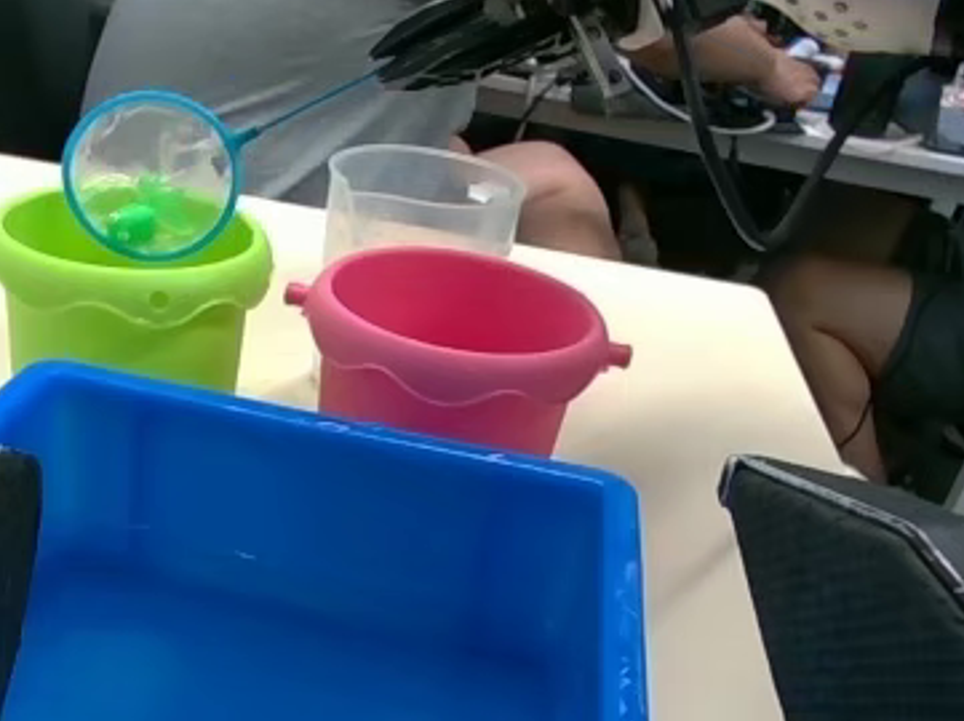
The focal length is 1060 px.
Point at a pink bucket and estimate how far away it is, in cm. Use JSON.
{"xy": [401, 308], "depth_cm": 44.8}
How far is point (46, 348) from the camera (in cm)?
42.0
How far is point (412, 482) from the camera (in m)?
0.333
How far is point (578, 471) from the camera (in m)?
0.327
